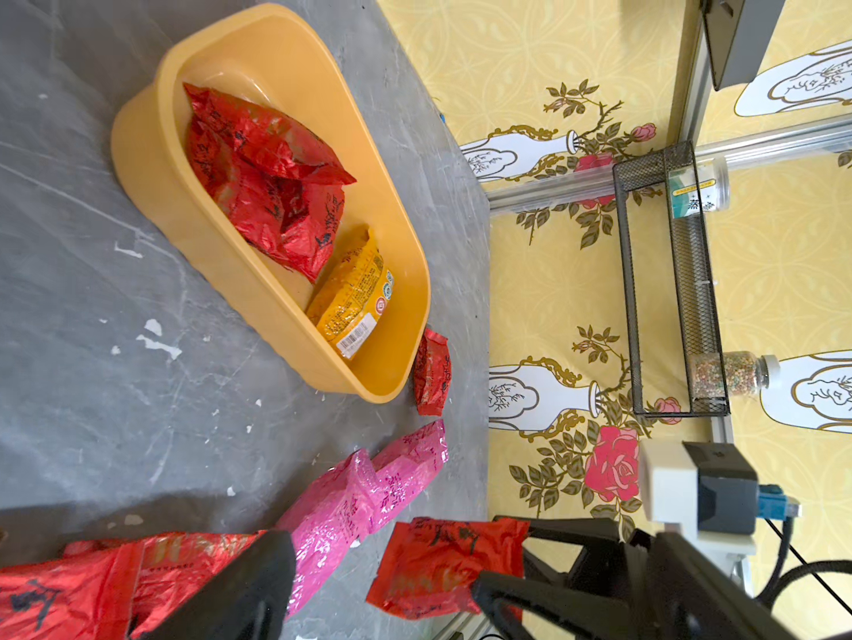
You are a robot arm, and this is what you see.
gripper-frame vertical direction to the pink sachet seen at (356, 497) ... down
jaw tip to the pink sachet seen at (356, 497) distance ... 0.240 m
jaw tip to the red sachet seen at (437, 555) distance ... 0.155 m
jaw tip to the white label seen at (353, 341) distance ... 0.265 m
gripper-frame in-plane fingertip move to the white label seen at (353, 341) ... 0.097 m to the left, 0.069 m down
